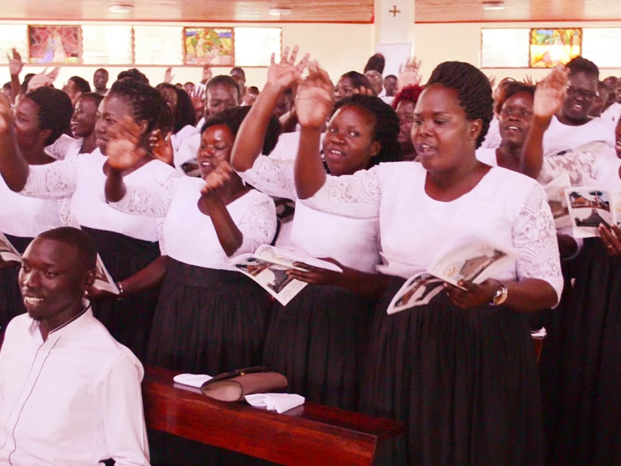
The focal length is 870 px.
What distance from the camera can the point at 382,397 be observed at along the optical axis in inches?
107

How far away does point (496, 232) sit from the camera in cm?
259

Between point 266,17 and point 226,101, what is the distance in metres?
10.8

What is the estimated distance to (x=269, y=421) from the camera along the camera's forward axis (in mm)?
2630

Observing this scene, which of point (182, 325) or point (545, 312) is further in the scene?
point (545, 312)

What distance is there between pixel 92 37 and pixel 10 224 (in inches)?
546

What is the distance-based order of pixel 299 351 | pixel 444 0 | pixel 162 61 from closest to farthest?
1. pixel 299 351
2. pixel 444 0
3. pixel 162 61

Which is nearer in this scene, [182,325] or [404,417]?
[404,417]

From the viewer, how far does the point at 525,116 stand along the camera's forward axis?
4.22 metres

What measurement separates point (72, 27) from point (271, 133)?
1440 cm

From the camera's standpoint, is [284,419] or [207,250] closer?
[284,419]

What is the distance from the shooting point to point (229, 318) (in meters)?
3.58

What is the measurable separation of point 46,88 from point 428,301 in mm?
2847

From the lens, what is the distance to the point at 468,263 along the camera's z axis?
235cm

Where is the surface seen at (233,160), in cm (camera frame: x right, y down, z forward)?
(-29, -27, 322)

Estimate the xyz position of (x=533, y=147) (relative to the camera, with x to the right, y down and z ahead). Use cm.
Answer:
(95, -36, 368)

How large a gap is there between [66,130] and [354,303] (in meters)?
2.22

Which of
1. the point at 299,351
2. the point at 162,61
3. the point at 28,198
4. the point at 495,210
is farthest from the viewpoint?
the point at 162,61

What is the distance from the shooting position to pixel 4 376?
2.82 meters

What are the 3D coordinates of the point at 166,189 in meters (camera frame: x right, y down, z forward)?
(-0.63, -0.19, 3.81)

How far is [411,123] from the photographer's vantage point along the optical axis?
441cm

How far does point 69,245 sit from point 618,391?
230 centimetres

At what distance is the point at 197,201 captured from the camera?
11.8 ft
